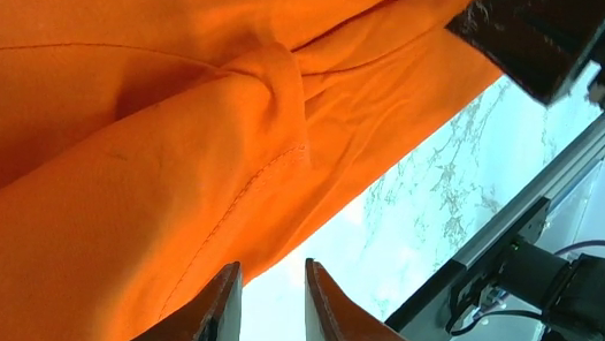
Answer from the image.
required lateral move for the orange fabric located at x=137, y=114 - left
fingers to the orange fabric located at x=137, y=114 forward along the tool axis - 1.5 inches
